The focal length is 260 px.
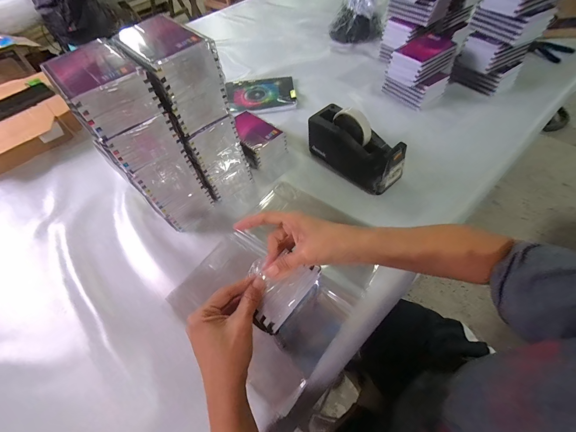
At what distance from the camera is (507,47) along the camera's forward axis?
59.1 cm

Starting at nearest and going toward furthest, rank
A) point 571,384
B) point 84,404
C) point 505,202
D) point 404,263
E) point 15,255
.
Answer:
1. point 571,384
2. point 404,263
3. point 84,404
4. point 15,255
5. point 505,202

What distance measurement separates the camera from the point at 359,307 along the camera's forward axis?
40.7 cm

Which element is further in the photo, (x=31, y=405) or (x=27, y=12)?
(x=27, y=12)

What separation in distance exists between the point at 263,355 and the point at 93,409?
243 mm

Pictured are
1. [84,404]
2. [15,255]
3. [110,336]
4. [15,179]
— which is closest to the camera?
[84,404]

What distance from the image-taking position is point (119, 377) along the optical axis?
1.253 feet

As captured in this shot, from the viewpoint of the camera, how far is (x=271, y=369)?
14.76 inches

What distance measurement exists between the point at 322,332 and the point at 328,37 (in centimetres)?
92.5

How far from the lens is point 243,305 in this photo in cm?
27.9

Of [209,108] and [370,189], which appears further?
[370,189]

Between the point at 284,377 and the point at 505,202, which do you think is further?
the point at 505,202

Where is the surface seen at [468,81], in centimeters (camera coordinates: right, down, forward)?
(46.3, -34.5, 67.4)

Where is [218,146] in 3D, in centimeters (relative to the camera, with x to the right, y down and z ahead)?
(-12.5, -12.4, 47.0)

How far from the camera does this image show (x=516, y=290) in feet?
0.910

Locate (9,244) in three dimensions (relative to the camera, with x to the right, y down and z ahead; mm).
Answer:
(-561, 58, 528)

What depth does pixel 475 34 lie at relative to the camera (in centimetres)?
61.9

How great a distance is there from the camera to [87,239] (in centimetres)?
52.3

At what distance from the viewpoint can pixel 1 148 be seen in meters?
0.607

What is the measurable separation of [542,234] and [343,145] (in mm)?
1431

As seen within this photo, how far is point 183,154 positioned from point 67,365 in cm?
36.7

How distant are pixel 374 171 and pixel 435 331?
347mm

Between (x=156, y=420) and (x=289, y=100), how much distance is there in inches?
28.30
